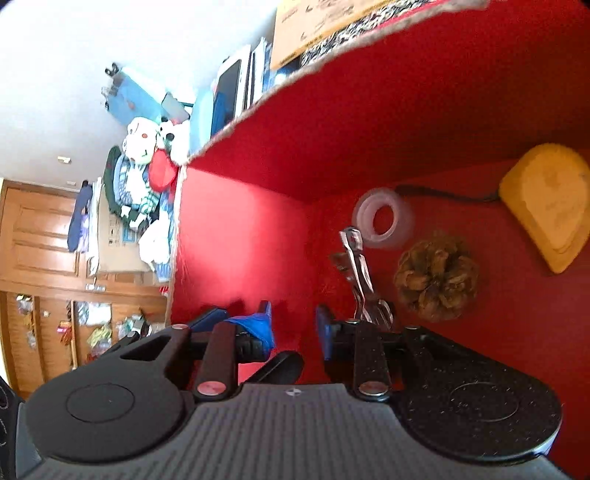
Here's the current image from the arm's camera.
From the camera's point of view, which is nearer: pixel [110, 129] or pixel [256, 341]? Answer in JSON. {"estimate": "pixel [256, 341]"}
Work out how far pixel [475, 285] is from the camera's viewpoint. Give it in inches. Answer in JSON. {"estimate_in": 4.6}
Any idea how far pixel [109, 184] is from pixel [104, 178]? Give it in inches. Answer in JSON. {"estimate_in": 1.9}
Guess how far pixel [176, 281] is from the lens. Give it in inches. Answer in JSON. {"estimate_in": 6.5}
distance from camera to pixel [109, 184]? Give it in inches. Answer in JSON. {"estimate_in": 26.5}
